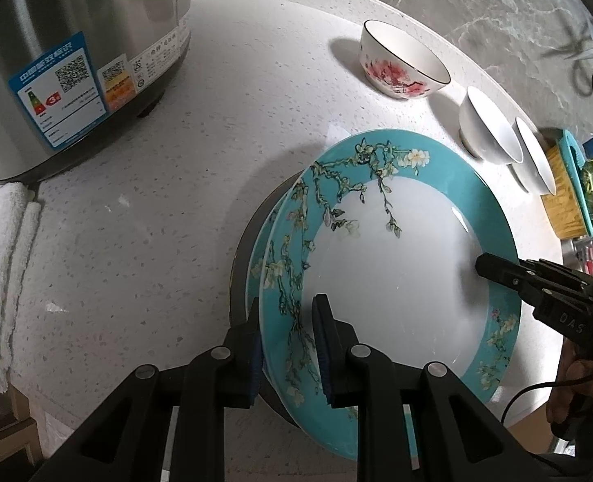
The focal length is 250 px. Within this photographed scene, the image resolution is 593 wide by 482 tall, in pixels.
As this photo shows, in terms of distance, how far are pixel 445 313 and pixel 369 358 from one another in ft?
0.400

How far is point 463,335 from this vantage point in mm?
151

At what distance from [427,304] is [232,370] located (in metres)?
0.135

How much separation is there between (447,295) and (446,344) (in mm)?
35

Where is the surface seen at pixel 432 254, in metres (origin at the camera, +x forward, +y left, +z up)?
(0.160, -0.095, -0.009)

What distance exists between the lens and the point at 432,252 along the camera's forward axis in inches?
6.30

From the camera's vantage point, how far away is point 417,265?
0.154 meters

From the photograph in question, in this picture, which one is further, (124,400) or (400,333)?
(400,333)

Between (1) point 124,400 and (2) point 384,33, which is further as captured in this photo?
(2) point 384,33

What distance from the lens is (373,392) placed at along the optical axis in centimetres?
5.2

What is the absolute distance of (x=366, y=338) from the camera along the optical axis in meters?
0.131

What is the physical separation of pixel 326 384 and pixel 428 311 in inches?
4.59

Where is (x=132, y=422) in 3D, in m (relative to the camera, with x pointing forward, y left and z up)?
(0.038, 0.038, -0.042)

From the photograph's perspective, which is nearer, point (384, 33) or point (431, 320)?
point (431, 320)

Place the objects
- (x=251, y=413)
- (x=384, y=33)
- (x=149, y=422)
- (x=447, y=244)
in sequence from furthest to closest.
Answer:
1. (x=384, y=33)
2. (x=447, y=244)
3. (x=251, y=413)
4. (x=149, y=422)

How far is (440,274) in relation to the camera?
0.158 meters

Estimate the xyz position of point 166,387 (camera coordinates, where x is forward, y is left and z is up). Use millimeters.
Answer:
(55, 36, -41)

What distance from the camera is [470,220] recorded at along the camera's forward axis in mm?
173

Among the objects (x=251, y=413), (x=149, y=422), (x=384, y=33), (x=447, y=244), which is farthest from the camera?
(x=384, y=33)

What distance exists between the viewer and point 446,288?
15.7cm

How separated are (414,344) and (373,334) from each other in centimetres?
3.5

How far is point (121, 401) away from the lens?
0.143 ft

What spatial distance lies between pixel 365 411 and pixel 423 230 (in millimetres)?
141
